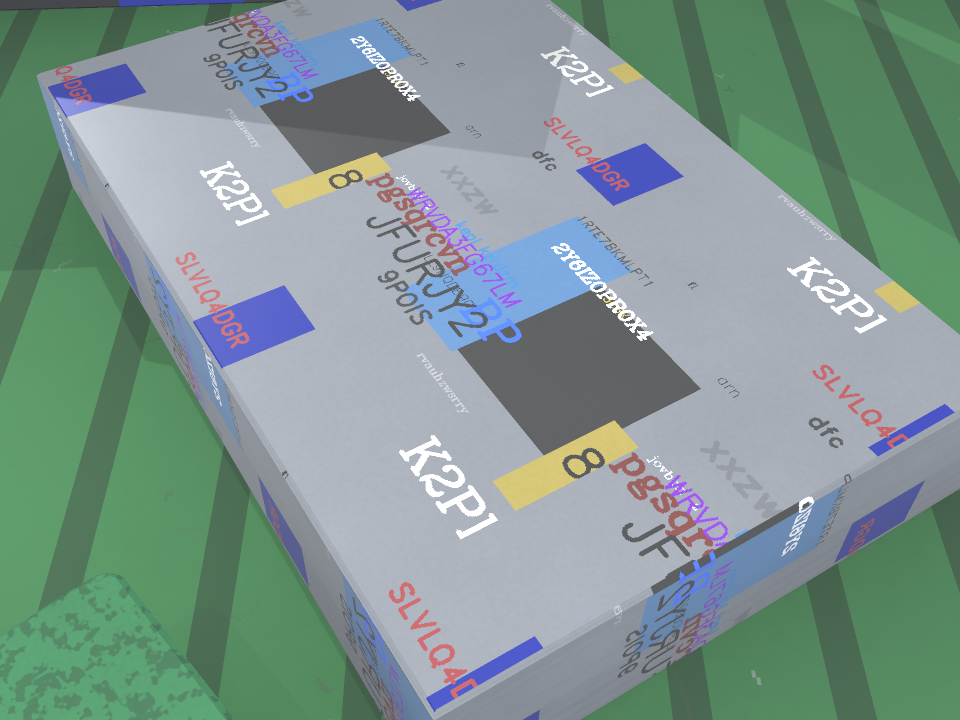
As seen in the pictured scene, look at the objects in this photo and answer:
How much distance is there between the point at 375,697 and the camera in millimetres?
173

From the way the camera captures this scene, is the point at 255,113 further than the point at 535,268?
Yes

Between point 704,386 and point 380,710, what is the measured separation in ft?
0.23

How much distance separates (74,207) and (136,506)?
86mm

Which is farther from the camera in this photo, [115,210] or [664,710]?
[115,210]

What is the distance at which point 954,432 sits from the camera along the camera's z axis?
0.18 m

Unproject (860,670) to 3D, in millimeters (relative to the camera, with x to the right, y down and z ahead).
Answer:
(61, 50, 181)

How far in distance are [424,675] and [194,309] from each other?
0.253ft

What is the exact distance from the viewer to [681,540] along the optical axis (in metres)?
0.16

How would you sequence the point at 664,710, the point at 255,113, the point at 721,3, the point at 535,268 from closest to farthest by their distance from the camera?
1. the point at 664,710
2. the point at 535,268
3. the point at 255,113
4. the point at 721,3

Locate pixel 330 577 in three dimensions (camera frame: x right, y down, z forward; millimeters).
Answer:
(-22, 32, 166)

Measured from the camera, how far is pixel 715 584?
166 mm

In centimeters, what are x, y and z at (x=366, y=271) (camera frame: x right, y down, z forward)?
(-2.0, -1.5, 19.6)

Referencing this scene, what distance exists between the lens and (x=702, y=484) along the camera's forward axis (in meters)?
0.17

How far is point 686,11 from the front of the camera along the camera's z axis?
1.022ft

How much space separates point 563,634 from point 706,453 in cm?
3.8

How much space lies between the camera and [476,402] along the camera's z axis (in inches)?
6.95

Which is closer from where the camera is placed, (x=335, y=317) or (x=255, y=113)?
(x=335, y=317)

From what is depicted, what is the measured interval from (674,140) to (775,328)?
52 mm

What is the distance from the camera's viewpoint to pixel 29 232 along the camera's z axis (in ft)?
0.81

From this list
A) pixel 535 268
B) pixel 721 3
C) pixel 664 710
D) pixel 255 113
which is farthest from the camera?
pixel 721 3

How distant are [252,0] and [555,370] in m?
0.18

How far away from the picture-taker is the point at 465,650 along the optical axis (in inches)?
5.84
